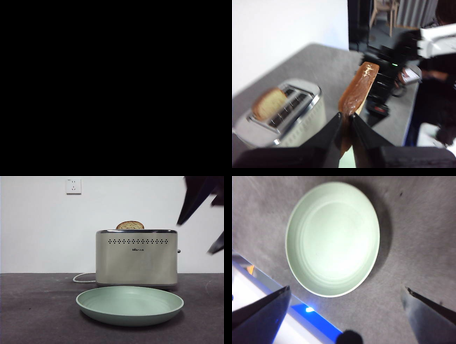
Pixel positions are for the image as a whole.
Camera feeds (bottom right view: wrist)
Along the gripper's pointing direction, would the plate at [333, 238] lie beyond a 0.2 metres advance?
no
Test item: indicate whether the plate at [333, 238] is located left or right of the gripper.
left
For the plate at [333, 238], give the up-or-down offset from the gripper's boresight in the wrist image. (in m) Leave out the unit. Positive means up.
0.004
